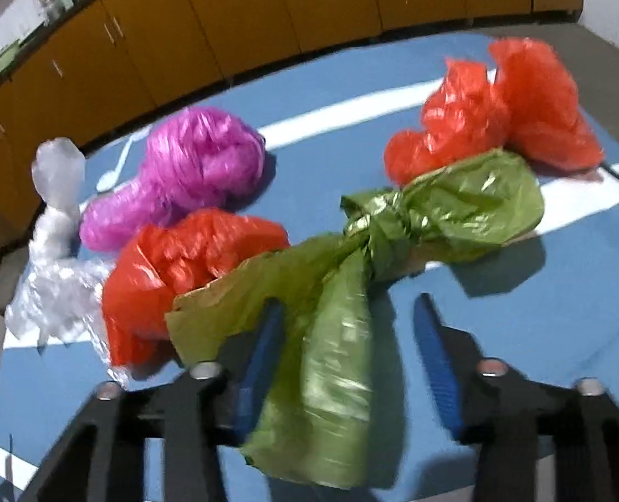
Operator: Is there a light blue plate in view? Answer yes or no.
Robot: no
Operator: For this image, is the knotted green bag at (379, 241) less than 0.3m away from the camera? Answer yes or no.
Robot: yes
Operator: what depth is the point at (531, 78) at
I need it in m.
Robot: 0.126
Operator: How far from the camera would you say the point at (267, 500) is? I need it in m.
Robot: 0.115
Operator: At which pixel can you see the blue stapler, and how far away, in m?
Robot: not in this picture
